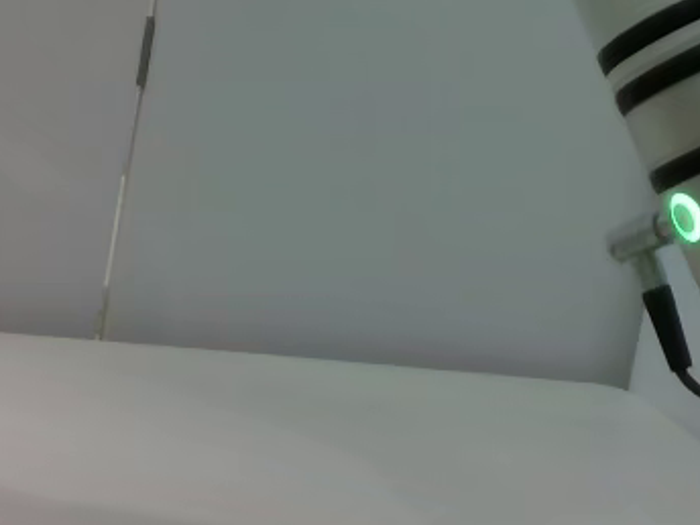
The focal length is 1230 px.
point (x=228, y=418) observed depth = 29in.
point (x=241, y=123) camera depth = 32in.
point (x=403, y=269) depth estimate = 35in.
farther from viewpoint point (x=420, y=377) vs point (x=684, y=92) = Point (x=420, y=377).
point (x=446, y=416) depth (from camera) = 32in.
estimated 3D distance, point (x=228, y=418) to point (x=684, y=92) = 17in.
